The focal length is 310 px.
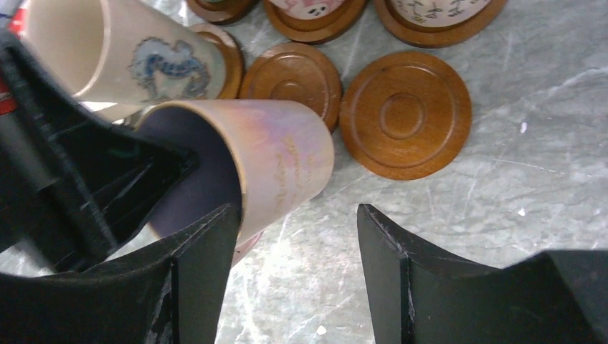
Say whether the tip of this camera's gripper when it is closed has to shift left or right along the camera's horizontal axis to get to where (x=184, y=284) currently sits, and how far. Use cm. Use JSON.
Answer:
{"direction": "left", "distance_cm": 2.9}

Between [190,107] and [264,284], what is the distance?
0.808 ft

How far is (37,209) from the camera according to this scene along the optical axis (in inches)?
4.34

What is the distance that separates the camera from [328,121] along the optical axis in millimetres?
289

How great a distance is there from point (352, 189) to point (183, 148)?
6.30 inches

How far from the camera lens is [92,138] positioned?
14.0 centimetres

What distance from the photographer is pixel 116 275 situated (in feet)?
0.212

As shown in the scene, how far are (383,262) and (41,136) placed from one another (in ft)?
0.406

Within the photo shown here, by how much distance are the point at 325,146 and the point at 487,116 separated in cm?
13.9

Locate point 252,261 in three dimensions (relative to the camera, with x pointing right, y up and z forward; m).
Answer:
(-0.063, -0.102, 0.346)

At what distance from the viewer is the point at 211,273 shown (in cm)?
10.9

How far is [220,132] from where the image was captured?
14.5 cm

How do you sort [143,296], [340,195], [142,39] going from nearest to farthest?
[143,296], [142,39], [340,195]

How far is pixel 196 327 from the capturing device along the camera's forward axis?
96 mm

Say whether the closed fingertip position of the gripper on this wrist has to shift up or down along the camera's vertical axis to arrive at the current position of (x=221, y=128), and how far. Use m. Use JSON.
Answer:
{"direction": "up", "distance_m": 0.038}

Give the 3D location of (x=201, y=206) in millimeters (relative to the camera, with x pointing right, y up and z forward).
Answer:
(-72, -24, 205)

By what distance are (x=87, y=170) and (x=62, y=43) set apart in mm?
171

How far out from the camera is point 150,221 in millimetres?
180

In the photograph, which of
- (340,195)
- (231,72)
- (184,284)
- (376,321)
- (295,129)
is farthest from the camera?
(231,72)

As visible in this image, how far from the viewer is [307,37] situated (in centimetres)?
29.1

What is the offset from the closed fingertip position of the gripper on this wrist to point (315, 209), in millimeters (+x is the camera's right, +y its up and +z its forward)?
(11, -21, 164)

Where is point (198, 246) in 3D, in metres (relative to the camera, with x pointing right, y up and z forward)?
(-0.035, -0.023, 0.096)

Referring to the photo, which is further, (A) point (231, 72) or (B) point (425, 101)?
(A) point (231, 72)

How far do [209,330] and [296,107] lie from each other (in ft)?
0.508

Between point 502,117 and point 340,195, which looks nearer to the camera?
point 502,117

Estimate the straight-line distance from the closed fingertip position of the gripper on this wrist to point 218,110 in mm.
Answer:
64

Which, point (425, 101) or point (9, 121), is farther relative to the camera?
point (425, 101)
